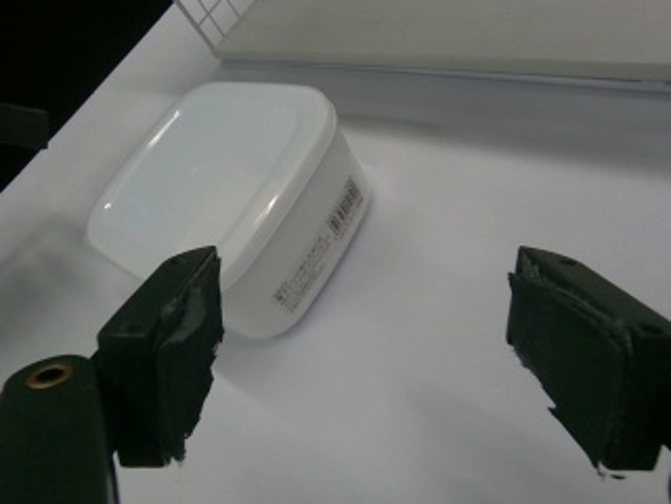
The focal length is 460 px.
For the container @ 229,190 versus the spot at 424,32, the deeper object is the spot at 424,32.
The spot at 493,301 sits 0.187 meters from the camera.
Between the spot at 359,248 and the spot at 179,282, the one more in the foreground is the spot at 179,282.
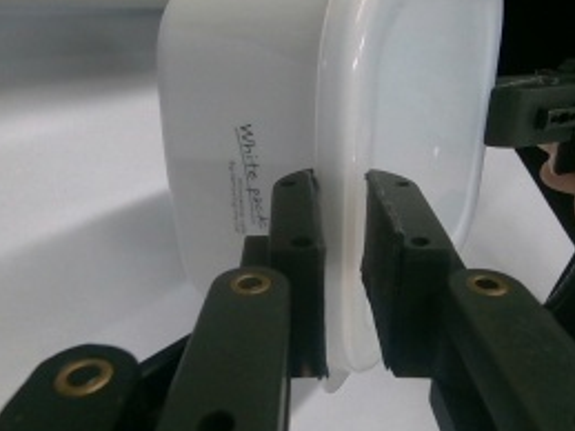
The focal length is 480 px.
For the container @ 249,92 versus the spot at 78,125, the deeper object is the spot at 78,125.
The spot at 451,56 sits 0.174 meters from the camera.
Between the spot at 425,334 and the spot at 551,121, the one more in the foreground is the spot at 425,334.
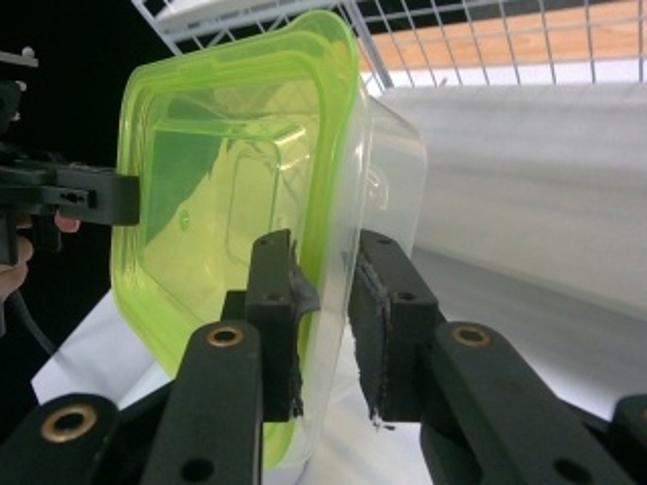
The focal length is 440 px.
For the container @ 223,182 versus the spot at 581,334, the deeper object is the spot at 581,334.
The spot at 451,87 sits 0.387 meters from the camera.
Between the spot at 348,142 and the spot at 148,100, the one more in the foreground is the spot at 348,142.
